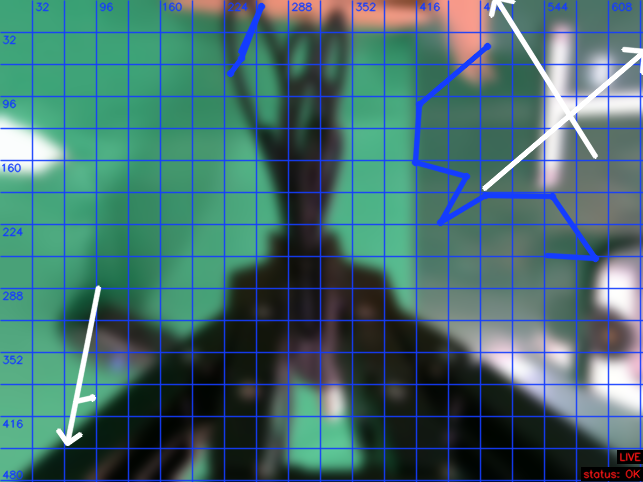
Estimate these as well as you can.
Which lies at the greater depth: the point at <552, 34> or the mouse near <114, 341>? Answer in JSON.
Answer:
{"answer": "point at <552, 34>"}
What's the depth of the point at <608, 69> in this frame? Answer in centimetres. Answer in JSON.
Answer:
{"answer_cm": 179}
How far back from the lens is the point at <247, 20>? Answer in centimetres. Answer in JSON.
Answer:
{"answer_cm": 34}
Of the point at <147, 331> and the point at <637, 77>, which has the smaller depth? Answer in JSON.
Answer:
{"answer": "point at <147, 331>"}
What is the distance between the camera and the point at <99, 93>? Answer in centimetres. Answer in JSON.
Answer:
{"answer_cm": 29}
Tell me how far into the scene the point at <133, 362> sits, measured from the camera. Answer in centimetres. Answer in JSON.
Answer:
{"answer_cm": 32}
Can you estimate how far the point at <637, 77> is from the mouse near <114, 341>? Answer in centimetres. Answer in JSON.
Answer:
{"answer_cm": 211}
